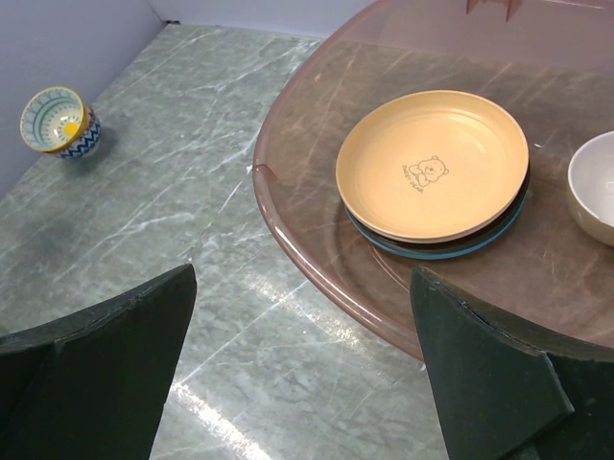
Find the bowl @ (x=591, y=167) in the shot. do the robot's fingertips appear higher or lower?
lower
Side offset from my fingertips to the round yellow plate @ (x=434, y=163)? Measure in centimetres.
13.9 cm right
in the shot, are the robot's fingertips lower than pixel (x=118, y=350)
no
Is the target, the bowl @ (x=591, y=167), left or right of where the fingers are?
right
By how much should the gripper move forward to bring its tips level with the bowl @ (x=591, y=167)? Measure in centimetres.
19.0 cm
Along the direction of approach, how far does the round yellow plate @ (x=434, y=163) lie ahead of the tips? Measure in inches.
9.8 in
